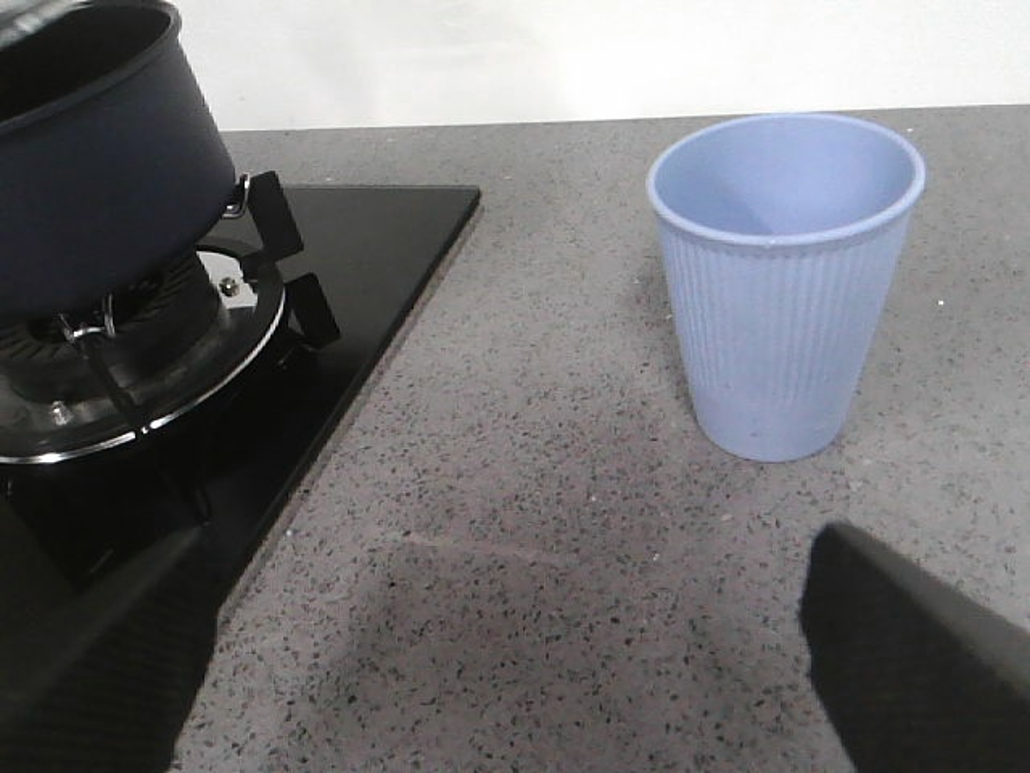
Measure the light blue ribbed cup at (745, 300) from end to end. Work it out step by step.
Physical span ≈ 11.9 cm
Edge pixels: (703, 428), (808, 115)
Span in pixels = √((808 − 703)² + (428 − 115)²) = 330 px
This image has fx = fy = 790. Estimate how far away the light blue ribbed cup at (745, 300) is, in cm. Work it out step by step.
Depth = focal length × physical span ÷ span in pixels = 790 × 11.9 ÷ 330 = 28.5 cm
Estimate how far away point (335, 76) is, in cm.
59.7
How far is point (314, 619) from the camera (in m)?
0.28
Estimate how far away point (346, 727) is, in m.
0.25
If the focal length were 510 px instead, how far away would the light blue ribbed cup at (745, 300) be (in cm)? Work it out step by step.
Depth = focal length × physical span ÷ span in pixels = 510 × 11.9 ÷ 330 = 18.4 cm
